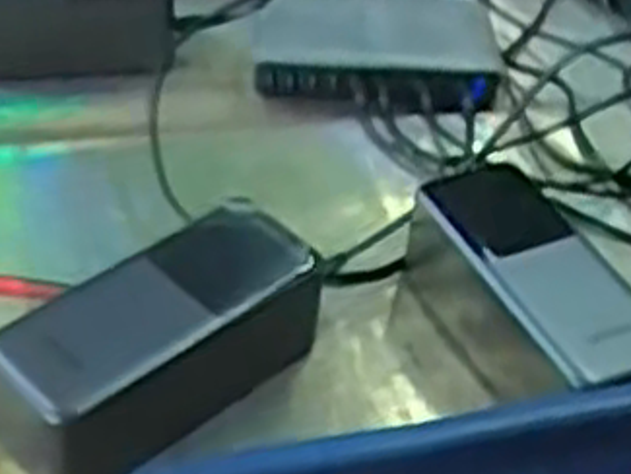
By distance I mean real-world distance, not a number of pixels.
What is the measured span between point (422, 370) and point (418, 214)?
0.067 m

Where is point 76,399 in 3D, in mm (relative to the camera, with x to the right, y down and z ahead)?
(-83, 56, 468)

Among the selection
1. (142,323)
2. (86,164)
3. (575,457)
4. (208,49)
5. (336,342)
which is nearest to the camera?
(575,457)

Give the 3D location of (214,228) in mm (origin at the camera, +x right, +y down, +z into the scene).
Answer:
(-40, -4, 535)

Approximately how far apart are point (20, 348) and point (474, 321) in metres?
0.189

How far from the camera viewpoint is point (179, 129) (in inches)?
26.05

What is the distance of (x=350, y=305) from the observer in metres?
0.569

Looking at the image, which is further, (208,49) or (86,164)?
(208,49)

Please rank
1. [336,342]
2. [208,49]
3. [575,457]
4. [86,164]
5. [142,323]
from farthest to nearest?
[208,49]
[86,164]
[336,342]
[142,323]
[575,457]

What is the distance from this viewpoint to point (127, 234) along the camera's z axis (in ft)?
1.905

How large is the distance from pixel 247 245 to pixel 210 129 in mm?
154

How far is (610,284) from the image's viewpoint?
0.507m

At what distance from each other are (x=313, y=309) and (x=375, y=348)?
0.112 feet

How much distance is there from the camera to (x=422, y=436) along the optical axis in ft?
1.411

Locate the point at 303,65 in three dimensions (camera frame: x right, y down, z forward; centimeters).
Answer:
(-0.6, -8.8, 68.4)

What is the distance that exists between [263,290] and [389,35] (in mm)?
233

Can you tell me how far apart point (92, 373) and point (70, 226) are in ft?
0.430

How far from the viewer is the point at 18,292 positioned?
56.8cm

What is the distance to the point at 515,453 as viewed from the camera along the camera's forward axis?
43.9 cm

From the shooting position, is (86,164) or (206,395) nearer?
(206,395)

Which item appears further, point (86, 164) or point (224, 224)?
point (86, 164)

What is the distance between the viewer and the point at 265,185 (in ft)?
2.083

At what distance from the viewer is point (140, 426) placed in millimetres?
494
